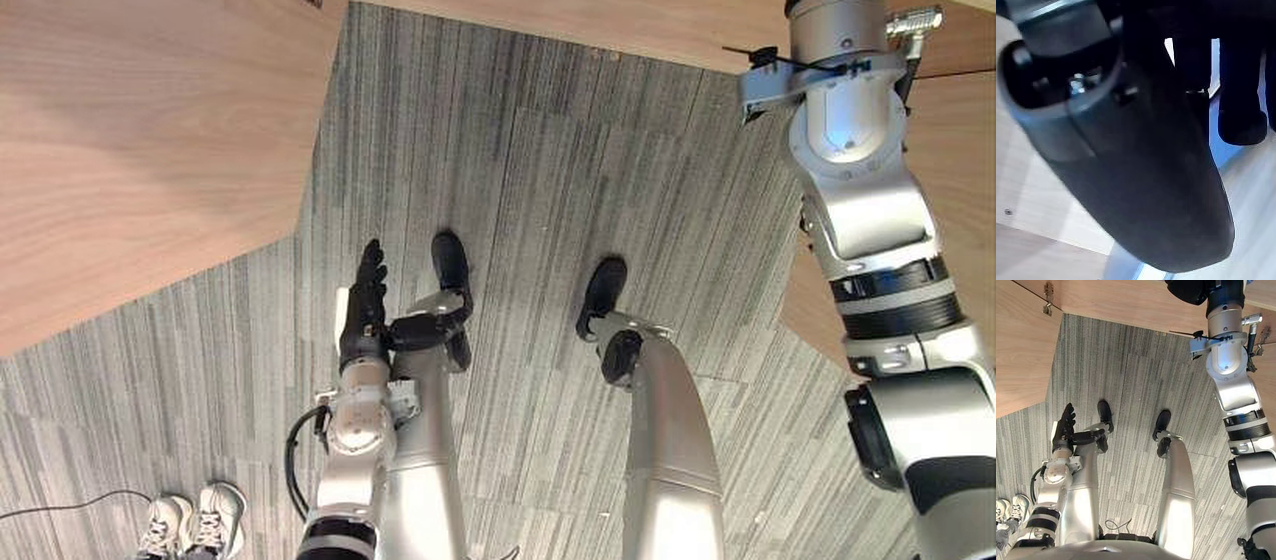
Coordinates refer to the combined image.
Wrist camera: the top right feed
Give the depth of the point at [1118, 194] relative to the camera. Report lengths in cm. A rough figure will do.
Estimated at 7 centimeters.
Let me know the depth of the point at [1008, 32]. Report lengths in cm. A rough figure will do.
About 40 centimeters.
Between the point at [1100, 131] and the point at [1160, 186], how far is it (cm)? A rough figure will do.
I get 2 centimeters.
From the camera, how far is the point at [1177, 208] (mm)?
Depth: 72 millimeters.
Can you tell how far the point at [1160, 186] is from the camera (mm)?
I'd say 67 millimeters.
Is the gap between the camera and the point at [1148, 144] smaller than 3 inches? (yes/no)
yes
